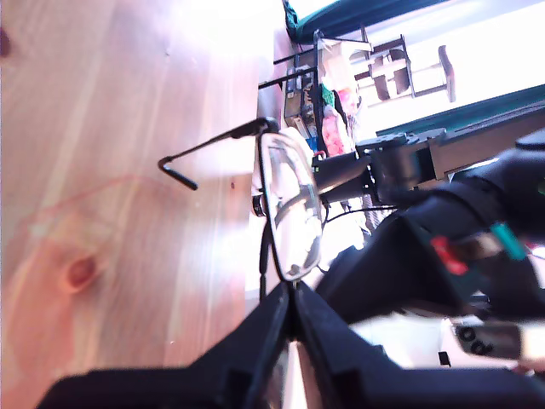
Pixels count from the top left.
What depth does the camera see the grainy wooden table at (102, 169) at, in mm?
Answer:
198 millimetres
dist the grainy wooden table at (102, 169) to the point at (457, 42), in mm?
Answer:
3949 millimetres
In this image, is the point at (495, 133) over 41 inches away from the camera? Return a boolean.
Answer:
false
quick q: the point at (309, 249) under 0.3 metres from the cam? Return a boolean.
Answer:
true
